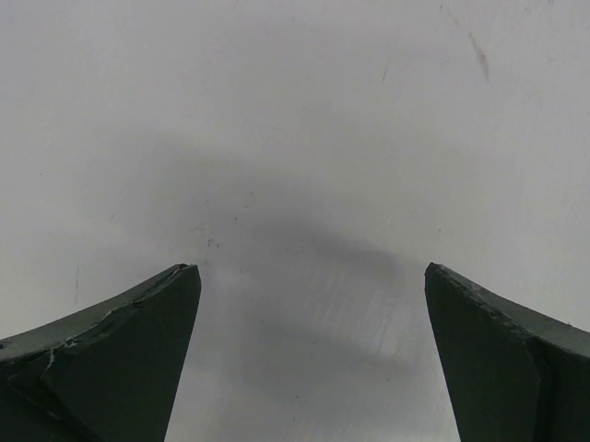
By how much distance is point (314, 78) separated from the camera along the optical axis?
0.675 ft

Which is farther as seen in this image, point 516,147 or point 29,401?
point 516,147

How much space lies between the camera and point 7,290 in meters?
0.20

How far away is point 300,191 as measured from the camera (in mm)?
193

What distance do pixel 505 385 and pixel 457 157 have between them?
12.7cm

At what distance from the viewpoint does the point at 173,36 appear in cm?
22.2

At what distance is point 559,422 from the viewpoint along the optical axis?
0.212 feet

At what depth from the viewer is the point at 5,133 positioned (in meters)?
0.22

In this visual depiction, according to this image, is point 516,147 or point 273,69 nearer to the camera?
point 516,147

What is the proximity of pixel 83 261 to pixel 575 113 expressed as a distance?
0.25 metres

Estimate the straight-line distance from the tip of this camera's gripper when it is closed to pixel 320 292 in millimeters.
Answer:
36

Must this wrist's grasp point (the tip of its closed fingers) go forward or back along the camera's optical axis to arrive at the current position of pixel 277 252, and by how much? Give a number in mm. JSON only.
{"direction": "forward", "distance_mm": 39}

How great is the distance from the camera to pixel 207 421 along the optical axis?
0.18 meters

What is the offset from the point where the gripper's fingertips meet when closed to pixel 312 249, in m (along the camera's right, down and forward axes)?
(0.003, -0.007, 0.038)

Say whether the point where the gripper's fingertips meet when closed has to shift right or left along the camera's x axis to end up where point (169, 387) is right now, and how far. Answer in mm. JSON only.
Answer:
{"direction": "left", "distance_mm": 43}

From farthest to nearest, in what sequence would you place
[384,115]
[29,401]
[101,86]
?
[101,86], [384,115], [29,401]

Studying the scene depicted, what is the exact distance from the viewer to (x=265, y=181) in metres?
0.20

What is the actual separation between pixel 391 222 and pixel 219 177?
0.09m

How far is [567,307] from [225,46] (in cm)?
21.0

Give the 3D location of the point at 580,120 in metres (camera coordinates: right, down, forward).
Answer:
(0.136, -0.048, 0.184)

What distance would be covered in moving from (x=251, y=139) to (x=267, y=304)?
82mm

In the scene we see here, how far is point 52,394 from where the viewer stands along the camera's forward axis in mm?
70

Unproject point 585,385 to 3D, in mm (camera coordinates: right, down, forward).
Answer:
(44, 25, 58)

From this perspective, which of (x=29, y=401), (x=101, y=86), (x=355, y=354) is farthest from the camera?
(x=101, y=86)

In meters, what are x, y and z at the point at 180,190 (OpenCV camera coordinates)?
(-0.057, -0.015, 0.201)

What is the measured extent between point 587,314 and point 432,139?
104 millimetres

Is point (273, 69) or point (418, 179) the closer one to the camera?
point (418, 179)
